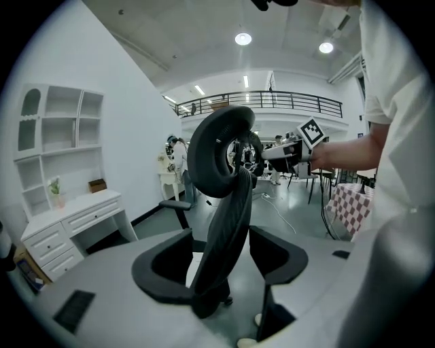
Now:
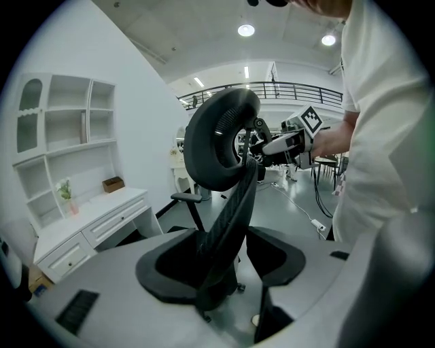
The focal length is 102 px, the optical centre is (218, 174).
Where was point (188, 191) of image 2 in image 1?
[173, 198]
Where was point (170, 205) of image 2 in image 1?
[153, 211]
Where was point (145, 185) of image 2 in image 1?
[128, 188]
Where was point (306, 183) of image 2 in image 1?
[302, 195]
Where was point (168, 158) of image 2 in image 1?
[156, 164]
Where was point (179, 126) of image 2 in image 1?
[169, 133]
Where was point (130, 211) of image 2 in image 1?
[104, 211]
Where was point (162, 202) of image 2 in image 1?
[146, 206]
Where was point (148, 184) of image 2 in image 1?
[132, 188]
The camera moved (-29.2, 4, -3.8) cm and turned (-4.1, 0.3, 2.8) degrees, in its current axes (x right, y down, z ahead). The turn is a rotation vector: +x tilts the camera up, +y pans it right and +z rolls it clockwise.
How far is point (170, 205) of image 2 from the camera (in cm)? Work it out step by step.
Same point in image 1: (153, 211)
Lens distortion: too large to triangulate
Depth by eye ≈ 189.1 cm
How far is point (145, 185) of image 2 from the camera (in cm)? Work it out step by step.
Same point in image 1: (128, 188)
Lens distortion: too large to triangulate
Depth by eye ≈ 132.1 cm
